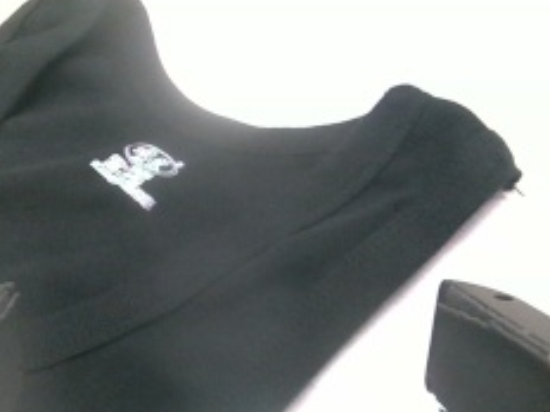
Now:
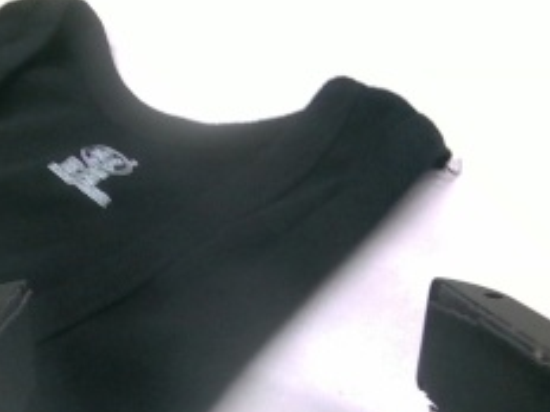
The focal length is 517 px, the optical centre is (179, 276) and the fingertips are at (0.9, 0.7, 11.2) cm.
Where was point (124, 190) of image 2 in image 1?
[170, 193]
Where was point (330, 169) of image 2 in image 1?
[391, 184]
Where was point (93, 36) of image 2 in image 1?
[138, 25]
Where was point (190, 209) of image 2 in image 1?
[241, 218]
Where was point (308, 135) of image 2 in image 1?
[368, 146]
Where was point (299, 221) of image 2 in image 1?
[358, 238]
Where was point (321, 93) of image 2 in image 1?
[383, 101]
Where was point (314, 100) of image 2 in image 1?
[375, 108]
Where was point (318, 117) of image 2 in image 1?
[379, 126]
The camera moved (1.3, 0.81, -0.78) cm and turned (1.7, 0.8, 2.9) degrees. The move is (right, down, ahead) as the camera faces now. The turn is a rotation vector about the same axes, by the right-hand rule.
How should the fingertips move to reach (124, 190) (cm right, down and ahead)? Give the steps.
In image 1: (170, 193)
Lens distortion: small
Corrected for the turn = (170, 193) rotated by (-1.7, -0.8, -2.9) degrees = (159, 209)
Disparity in x = 159 - 124 = 35 px
Pixels from centre = 159 - 179 = -20 px
Depth = (focal length * move right - pixels from centre * move ahead) / disparity = (517 * 1.3 - (-20) * (-0.78)) / 35 = (672.1 - 15.6) / 35 = 656.5 / 35 = 18.8 cm
Right of the camera = (x - centre x) * depth / focal length = (124 - 179) * 18.8 / 517 = -2.0 cm
Down from the camera = (y - centre y) * depth / focal length = (190 - 276) * 18.8 / 517 = -3.1 cm
Offset = (right, down, depth) - fingertips = (-2.0, -3.1, 18.8) - (0.9, 0.7, 11.2) = (-2.9, -3.8, 7.6) cm
Between the fingers? no
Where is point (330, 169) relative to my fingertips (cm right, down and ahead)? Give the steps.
In image 1: (391, 184)
Lens distortion: small
Corrected for the turn = (391, 184) rotated by (-1.7, -0.8, -2.9) degrees = (377, 190)
Disparity in x = 377 - 330 = 47 px
Pixels from centre = 377 - 179 = 198 px
Depth = (focal length * move right - pixels from centre * move ahead) / disparity = (517 * 1.3 - 198 * (-0.78)) / 47 = (672.1 - (-154.44)) / 47 = 826.54 / 47 = 17.6 cm
Right of the camera = (x - centre x) * depth / focal length = (330 - 179) * 17.6 / 517 = 5.1 cm
Down from the camera = (y - centre y) * depth / focal length = (169 - 276) * 17.6 / 517 = -3.6 cm
Offset = (right, down, depth) - fingertips = (5.1, -3.6, 17.6) - (0.9, 0.7, 11.2) = (4.2, -4.3, 6.4) cm
Between the fingers? no
